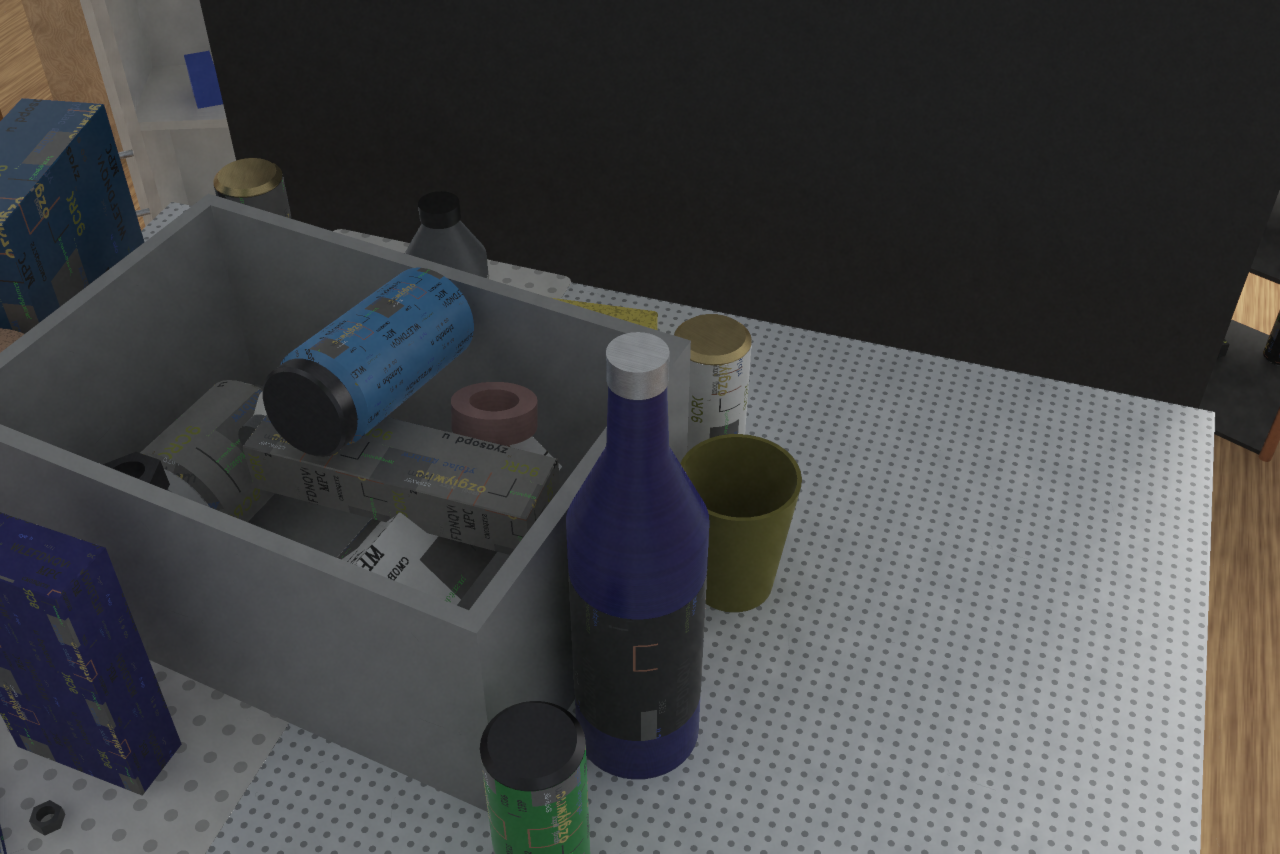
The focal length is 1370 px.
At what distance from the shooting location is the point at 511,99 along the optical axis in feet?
4.07

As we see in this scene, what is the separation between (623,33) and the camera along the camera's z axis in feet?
3.80

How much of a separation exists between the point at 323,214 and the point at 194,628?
2.191 feet

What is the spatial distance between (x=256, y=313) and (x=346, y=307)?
9.4 cm

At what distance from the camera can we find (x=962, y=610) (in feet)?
3.02

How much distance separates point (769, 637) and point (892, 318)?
17.89 inches

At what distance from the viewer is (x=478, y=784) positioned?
79.1cm

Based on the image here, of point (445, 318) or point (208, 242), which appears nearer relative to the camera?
point (445, 318)

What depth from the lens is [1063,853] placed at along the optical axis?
2.589 feet

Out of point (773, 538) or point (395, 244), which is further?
point (395, 244)

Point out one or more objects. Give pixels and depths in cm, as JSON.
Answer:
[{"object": "box", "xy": [415, 480], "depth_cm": 82.0}, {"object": "cup", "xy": [742, 492], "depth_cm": 92.5}]

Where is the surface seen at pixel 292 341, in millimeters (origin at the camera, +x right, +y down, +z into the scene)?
(-261, -64, 1030)

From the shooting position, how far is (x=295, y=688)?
82.0cm

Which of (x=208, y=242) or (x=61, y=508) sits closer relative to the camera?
(x=61, y=508)

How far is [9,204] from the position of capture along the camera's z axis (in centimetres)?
90.2

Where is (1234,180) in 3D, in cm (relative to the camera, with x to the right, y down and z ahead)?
(46.4, -19.3, 107.3)

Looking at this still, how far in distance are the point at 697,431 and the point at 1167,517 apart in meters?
0.35

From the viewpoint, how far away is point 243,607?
0.79 m
